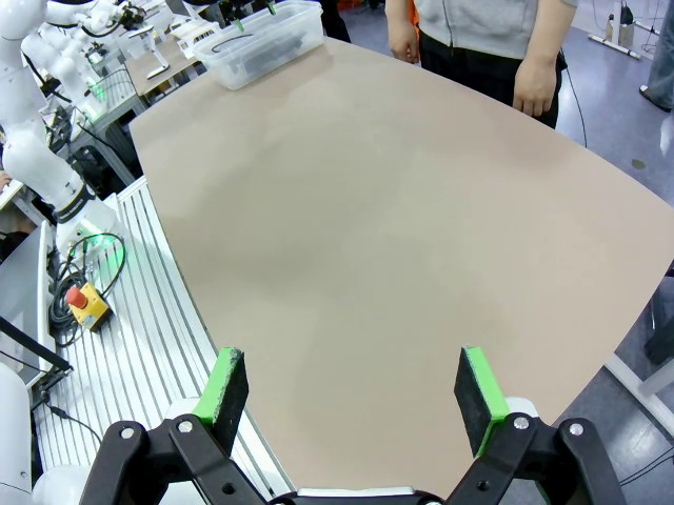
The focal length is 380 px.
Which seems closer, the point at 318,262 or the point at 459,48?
the point at 318,262

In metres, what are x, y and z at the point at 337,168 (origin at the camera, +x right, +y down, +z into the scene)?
(0.000, -0.144, 0.589)

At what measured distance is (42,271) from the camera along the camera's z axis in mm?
831

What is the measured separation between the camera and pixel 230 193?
62.7cm

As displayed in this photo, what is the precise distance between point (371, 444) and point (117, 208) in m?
0.991

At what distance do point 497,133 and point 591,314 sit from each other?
1.078 feet

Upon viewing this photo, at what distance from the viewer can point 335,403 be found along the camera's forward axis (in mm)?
379

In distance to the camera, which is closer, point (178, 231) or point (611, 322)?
point (611, 322)

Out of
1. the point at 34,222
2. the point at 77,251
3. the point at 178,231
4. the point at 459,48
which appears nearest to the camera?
the point at 178,231

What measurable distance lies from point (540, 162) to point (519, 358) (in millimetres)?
302

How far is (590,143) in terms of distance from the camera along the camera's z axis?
162.7 cm

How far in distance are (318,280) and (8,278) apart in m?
1.082

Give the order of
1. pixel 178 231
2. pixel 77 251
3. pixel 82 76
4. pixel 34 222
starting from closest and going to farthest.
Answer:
pixel 178 231 → pixel 77 251 → pixel 82 76 → pixel 34 222

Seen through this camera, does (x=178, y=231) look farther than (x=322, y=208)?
Yes

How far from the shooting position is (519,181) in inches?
19.04

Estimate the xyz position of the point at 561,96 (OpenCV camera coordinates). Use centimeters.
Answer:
(136.4, -100.3, 189.6)

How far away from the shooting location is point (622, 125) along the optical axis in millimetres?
1637

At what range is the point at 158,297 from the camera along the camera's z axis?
735 mm

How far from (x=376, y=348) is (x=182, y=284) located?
48.9cm

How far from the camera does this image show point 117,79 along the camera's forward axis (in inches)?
80.15

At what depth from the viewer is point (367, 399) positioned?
1.224 ft

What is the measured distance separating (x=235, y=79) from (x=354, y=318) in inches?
27.49

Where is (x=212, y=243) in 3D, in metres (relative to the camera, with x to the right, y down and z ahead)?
(-0.193, -0.027, 0.568)
